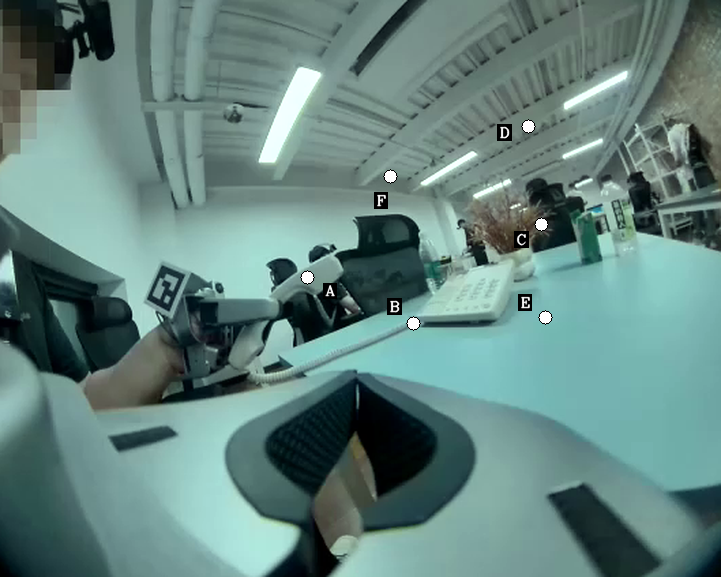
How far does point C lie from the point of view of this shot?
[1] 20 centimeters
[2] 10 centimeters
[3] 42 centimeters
3

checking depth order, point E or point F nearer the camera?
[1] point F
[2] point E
2

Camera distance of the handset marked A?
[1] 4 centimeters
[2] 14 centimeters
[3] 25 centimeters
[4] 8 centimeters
3

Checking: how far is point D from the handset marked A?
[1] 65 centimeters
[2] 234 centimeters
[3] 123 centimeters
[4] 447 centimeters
4

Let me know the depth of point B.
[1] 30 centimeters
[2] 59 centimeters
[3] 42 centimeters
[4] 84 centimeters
3

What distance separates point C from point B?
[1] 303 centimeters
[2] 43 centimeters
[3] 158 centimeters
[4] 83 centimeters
2

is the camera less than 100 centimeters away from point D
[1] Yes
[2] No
2

